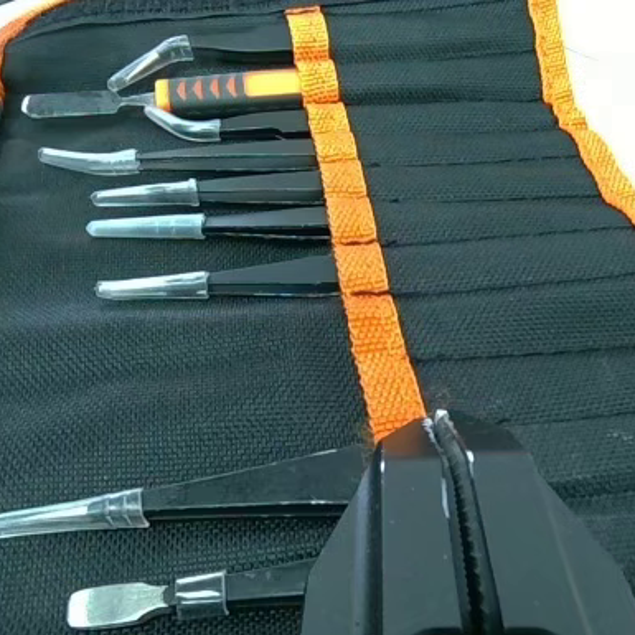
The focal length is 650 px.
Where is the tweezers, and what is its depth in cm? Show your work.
Pixel: (266, 155)
Edge pixels: (47, 163), (314, 154)
Apparent size = sqrt((314 - 47)**2 + (163 - 154)**2) = 267 px
Real size ~ 6.6 cm
Distance from the camera = focal length * real size / apparent size = 650 * 6.6 / 267 = 16.1 cm
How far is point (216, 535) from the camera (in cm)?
10.4
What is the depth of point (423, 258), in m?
0.14
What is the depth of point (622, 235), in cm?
14.5
